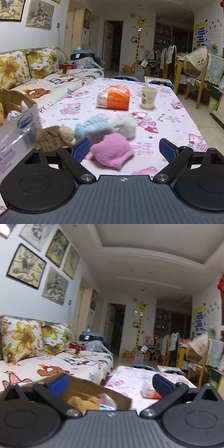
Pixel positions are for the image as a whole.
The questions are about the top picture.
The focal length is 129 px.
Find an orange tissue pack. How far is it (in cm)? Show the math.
Position in the image: (113, 99)
Edge pixels: (96, 95), (129, 98)
Size in pixels = √((129 − 96)² + (98 − 95)²) = 33 px
True size ≈ 11.5 cm
Depth = focal length × true size ÷ size in pixels = 129 × 11.5 ÷ 33 = 45.0 cm
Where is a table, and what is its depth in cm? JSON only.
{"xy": [175, 120], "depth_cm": 42.2}
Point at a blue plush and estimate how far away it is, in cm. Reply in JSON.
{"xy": [93, 127], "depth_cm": 25.5}
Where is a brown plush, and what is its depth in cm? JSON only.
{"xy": [53, 136], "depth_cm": 21.2}
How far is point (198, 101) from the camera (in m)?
1.62
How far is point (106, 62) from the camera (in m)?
4.35
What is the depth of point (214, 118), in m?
1.38
